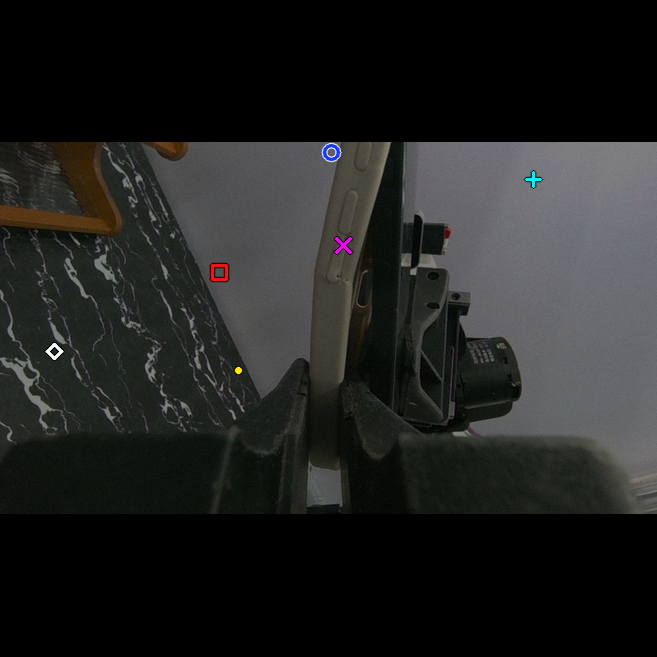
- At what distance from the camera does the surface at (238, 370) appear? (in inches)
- roughly 27.7 inches
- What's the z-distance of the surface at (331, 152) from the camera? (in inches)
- roughly 26.4 inches
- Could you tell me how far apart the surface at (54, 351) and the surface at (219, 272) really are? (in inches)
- roughly 15.9 inches
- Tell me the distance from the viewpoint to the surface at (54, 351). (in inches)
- roughly 14.7 inches
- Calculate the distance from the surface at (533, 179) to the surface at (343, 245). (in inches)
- roughly 25.7 inches
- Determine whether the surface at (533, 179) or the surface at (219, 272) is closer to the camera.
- the surface at (533, 179)
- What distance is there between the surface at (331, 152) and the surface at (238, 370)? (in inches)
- roughly 17.4 inches
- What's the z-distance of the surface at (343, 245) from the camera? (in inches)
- roughly 4.2 inches
